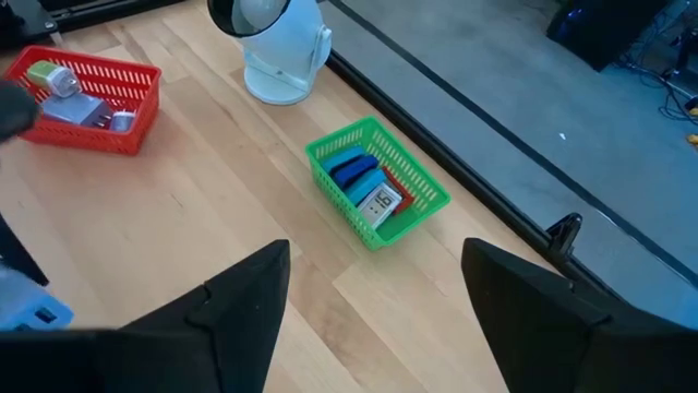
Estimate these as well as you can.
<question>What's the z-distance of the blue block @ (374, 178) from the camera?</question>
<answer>approx. 43.9 centimetres</answer>
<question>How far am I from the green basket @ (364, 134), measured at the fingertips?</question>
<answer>approx. 37.9 centimetres</answer>
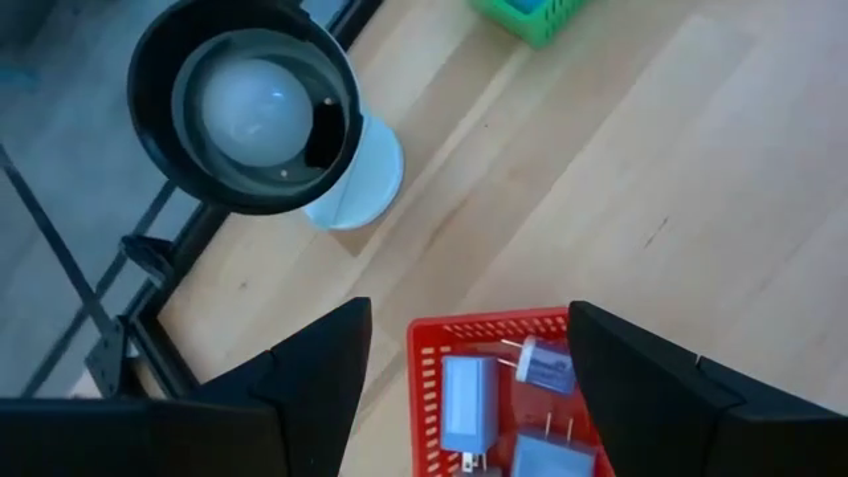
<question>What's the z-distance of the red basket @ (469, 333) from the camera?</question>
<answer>approx. 28.2 centimetres</answer>
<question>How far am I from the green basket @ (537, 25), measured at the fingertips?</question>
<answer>approx. 26.4 centimetres</answer>
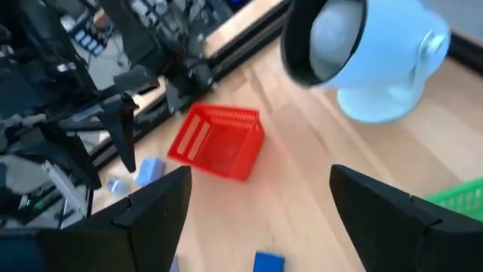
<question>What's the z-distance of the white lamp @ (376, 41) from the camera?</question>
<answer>approx. 20.1 centimetres</answer>
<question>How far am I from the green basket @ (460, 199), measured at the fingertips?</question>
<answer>approx. 21.2 centimetres</answer>
